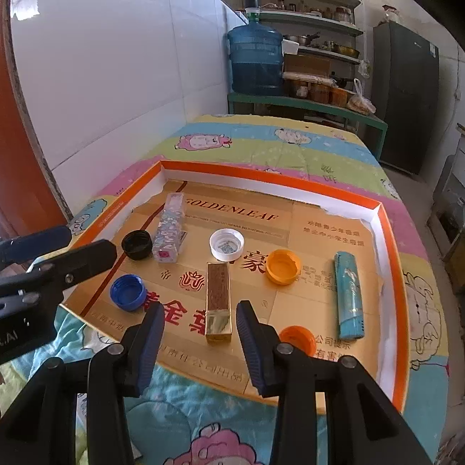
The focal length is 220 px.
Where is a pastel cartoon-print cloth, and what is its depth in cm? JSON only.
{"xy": [294, 150], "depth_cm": 36.3}
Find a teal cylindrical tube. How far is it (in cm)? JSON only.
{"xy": [350, 295], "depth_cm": 14.5}
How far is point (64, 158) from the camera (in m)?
0.25
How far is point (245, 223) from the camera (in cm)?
22.6
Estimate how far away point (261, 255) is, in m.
0.19
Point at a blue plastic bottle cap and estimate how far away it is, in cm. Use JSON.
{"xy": [128, 292], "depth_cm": 17.8}
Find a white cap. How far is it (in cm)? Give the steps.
Pixel: (226, 243)
Edge pixels: (209, 245), (244, 245)
Span in pixels = 244 - 209 = 35 px
Physical span ~ 3.1 cm
Depth = focal length * physical span / span in pixels = 220 * 3.1 / 35 = 19.5 cm
